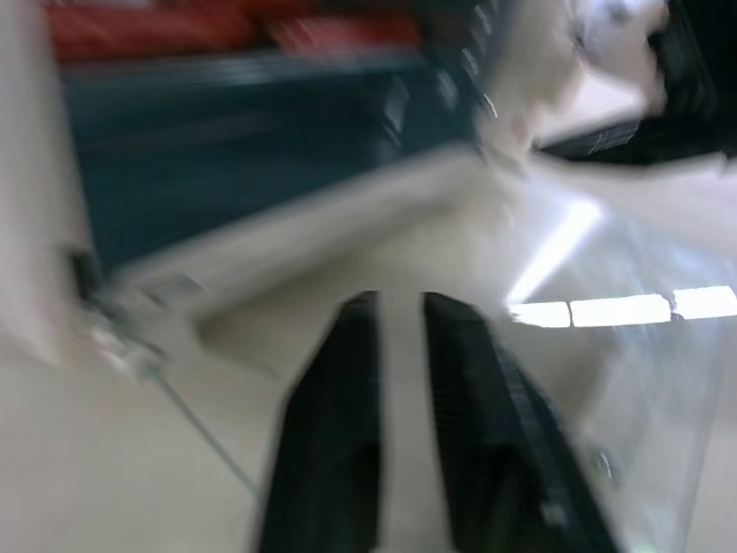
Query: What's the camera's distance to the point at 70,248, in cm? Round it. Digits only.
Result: 12
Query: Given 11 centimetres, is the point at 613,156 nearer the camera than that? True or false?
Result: False.
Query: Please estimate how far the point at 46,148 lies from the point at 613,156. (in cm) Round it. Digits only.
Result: 19
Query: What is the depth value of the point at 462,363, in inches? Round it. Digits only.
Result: 3
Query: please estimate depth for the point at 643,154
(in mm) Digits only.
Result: 178
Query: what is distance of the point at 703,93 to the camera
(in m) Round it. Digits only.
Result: 0.16
